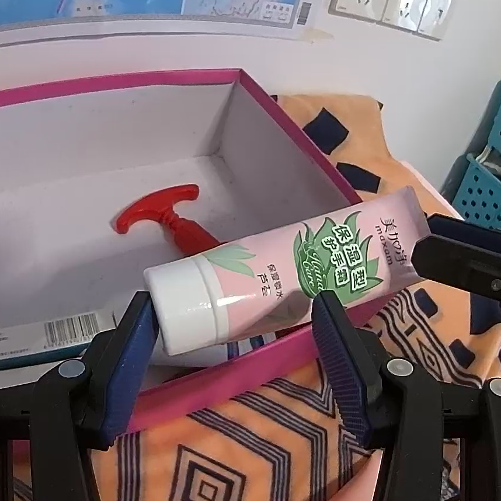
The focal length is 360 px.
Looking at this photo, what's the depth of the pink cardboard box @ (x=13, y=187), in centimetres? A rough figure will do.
29 centimetres
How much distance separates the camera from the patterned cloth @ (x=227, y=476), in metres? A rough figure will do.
0.18 metres
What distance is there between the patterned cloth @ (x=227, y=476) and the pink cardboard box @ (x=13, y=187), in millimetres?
298 millimetres
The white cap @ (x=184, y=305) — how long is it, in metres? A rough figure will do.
0.03 metres
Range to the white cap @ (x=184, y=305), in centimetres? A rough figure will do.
11 centimetres
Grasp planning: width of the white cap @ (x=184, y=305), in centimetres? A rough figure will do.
2 centimetres
